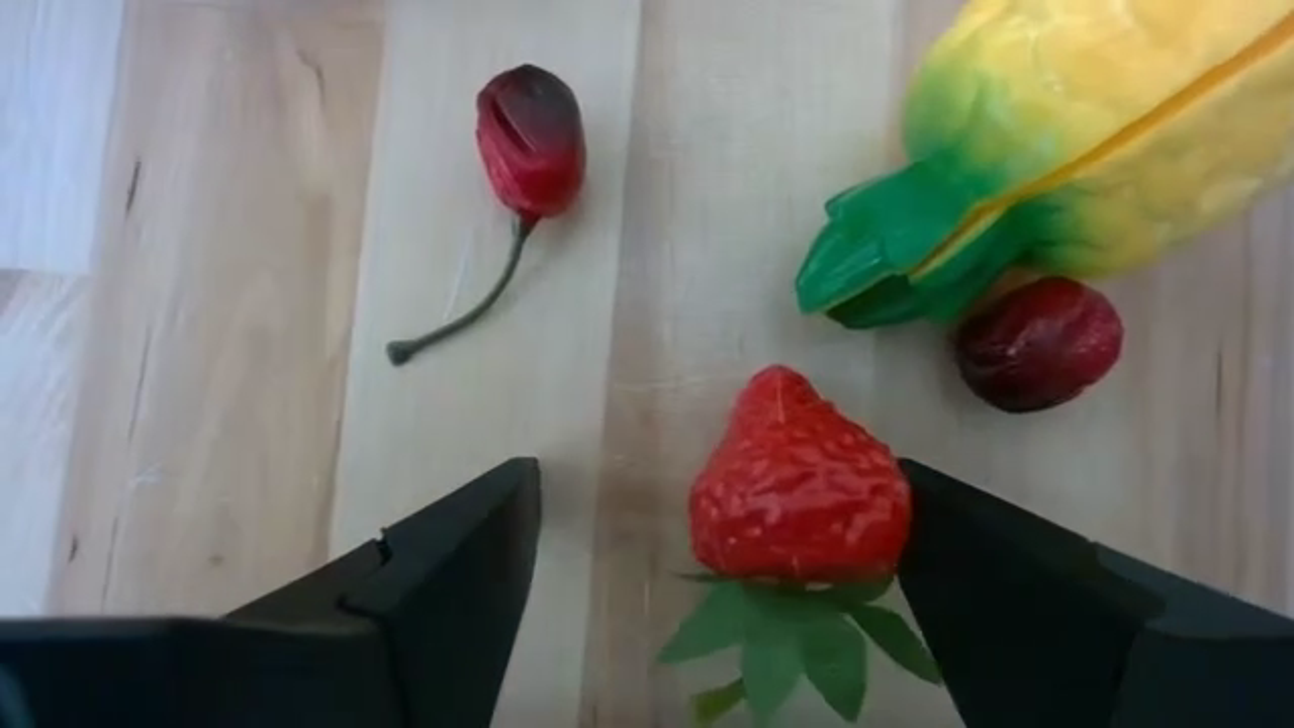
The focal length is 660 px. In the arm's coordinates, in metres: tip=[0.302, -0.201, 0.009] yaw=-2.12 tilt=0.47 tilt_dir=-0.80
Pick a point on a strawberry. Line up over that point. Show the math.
Strawberry: at (797, 486)
Going straight down, the gripper lands at: (712, 485)
Offset right in the picture ≈ 0.007 m
Offset up in the picture ≈ 0.001 m
Picture right, in the arm's axes = (cos(yaw), sin(yaw)) = (cos(-2.12), sin(-2.12)) = (-0.522, -0.853)
Picture up, in the arm's axes = (-sin(yaw), cos(yaw)) = (0.853, -0.522)
Move = offset right × picture right + offset up × picture up = 0.007 × (-0.522, -0.853) + 0.001 × (0.853, -0.522) = (-0.003, -0.006) m
New position = tip + move = (0.302, -0.201) + (-0.003, -0.006) = (0.299, -0.207) m
Length of the move = √((-0.003)² + (-0.006)²) = 0.007 m
Lined up before moving (within 0.02 m)? 0.007 < 0.02, so yes
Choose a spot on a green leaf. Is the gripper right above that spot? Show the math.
Green leaf: at (910, 227)
Going straight down, the gripper lands at: (712, 485)
Offset right in the picture ≈ 0.022 m
Offset up in the picture ≈ 0.036 m
Picture right, in the arm's axes = (cos(yaw), sin(yaw)) = (cos(-2.12), sin(-2.12)) = (-0.522, -0.853)
Picture up, in the arm's axes = (-sin(yaw), cos(yaw)) = (0.853, -0.522)
Move = offset right × picture right + offset up × picture up = 0.022 × (-0.522, -0.853) + 0.036 × (0.853, -0.522) = (0.019, -0.038) m
New position = tip + move = (0.302, -0.201) + (0.019, -0.038) = (0.321, -0.239) m
Length of the move = √(0.019² + (-0.038)²) = 0.042 m
Lined up (within 0.02 m)? 0.042 ≥ 0.02, so no
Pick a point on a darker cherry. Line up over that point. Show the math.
Darker cherry: at (1038, 338)
Going straight down, the gripper lands at: (712, 485)
Offset right in the picture ≈ 0.047 m
Offset up in the picture ≈ 0.022 m
Picture right, in the arm's axes = (cos(yaw), sin(yaw)) = (cos(-2.12), sin(-2.12)) = (-0.522, -0.853)
Picture up, in the arm's axes = (-sin(yaw), cos(yaw)) = (0.853, -0.522)
Move = offset right × picture right + offset up × picture up = 0.047 × (-0.522, -0.853) + 0.022 × (0.853, -0.522) = (-0.006, -0.052) m
New position = tip + move = (0.302, -0.201) + (-0.006, -0.052) = (0.296, -0.253) m
Length of the move = √((-0.006)² + (-0.052)²) = 0.052 m
Lined up before moving (within 0.02 m)? 0.052 ≥ 0.02, so no
